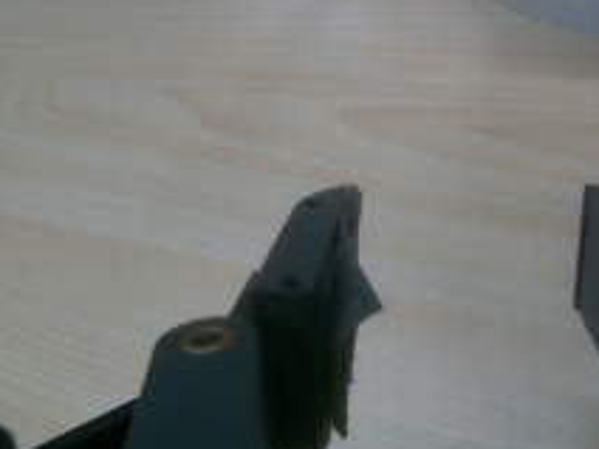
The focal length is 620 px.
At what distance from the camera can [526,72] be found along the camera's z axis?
19.0cm

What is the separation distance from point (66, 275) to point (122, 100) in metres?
0.09

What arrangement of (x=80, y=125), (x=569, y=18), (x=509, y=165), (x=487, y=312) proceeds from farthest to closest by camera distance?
(x=80, y=125) → (x=569, y=18) → (x=509, y=165) → (x=487, y=312)

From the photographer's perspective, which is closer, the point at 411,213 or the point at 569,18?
the point at 411,213

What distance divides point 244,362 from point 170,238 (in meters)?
0.14

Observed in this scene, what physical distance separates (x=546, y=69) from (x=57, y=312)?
0.552 ft

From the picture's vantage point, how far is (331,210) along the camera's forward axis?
0.10 m

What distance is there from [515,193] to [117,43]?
0.704 ft

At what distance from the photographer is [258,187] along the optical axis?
7.93 inches

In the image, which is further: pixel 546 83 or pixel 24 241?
pixel 24 241

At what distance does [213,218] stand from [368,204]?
5.1 cm

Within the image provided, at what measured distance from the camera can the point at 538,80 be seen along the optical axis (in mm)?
185

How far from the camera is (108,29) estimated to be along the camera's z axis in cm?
31.4

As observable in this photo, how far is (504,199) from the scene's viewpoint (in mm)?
162

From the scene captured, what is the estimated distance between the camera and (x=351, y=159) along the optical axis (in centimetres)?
19.4

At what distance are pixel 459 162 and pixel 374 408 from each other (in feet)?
0.25

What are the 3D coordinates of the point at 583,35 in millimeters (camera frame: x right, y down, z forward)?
(95, -64, 191)

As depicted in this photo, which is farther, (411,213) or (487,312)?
(411,213)

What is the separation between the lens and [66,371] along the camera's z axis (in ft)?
0.60

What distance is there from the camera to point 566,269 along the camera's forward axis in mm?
141

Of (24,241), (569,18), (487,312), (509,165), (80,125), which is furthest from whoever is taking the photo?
(80,125)

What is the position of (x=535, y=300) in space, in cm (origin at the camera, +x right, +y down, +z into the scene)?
(5.6, 1.8, 14.0)

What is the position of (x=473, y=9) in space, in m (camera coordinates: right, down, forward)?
(0.065, -0.082, 0.222)
